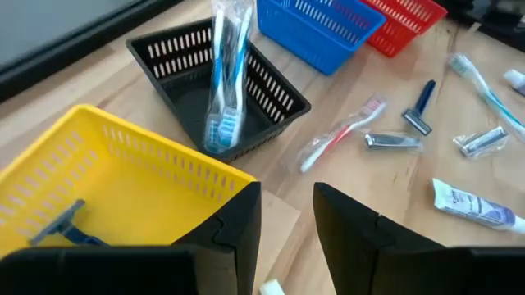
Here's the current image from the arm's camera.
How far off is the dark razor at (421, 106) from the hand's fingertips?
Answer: approx. 329 mm
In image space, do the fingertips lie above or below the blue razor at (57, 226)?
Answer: above
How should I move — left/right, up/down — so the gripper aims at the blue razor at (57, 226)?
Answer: left: 162 mm, then down: 63 mm
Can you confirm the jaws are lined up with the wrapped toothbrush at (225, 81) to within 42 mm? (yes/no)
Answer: no
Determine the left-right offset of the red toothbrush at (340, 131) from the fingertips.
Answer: right: 78 mm
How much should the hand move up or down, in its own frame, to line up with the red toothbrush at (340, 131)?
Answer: down: 30 mm
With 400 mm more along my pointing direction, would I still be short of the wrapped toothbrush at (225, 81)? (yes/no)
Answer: no
